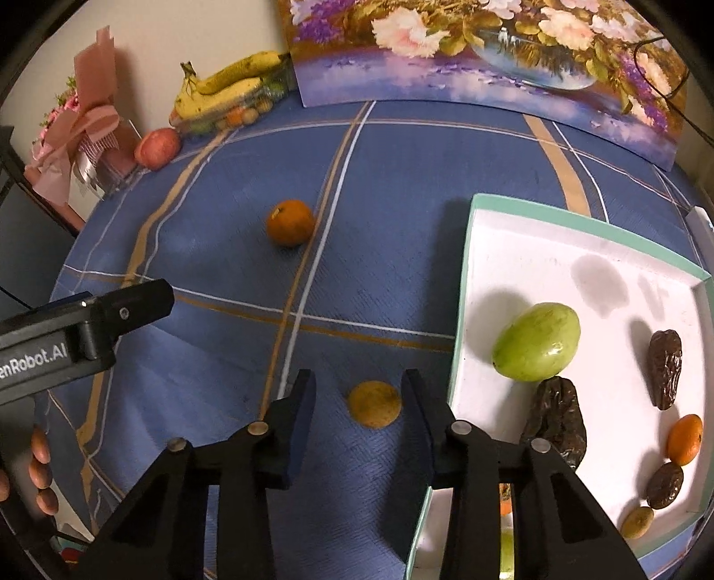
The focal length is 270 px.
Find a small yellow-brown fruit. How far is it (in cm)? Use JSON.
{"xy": [374, 404], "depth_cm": 12.5}
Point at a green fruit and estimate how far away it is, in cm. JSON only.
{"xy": [537, 341], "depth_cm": 10.6}
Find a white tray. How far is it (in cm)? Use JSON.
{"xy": [464, 286], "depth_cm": 13.1}
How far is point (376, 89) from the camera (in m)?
0.26
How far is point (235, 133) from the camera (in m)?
0.31
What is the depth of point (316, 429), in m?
0.14
